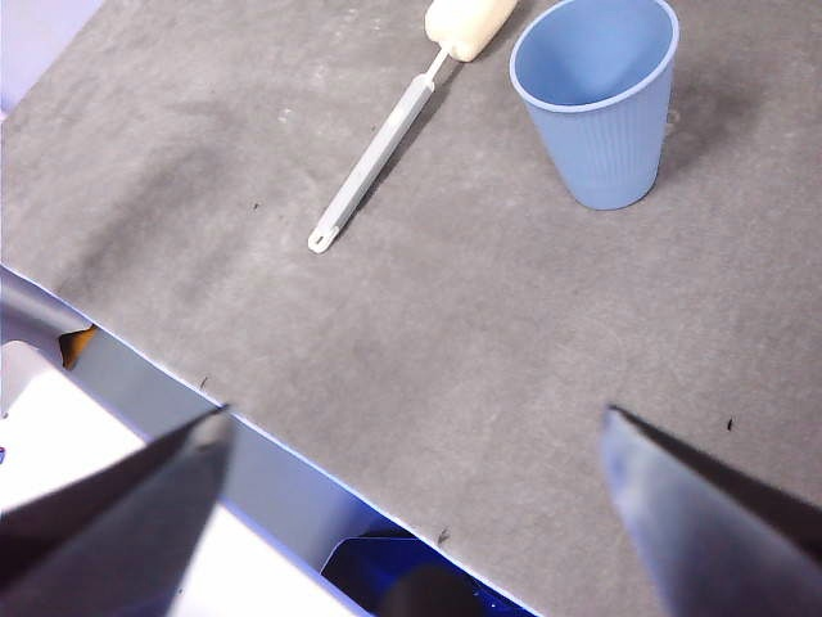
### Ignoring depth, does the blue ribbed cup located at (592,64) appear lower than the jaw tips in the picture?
No

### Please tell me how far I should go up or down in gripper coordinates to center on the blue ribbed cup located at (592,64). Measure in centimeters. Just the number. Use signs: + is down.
-8.1

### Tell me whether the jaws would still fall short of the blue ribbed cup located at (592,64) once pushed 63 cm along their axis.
No

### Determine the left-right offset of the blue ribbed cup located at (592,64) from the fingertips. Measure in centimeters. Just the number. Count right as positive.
+10.1

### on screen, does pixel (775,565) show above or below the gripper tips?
Below

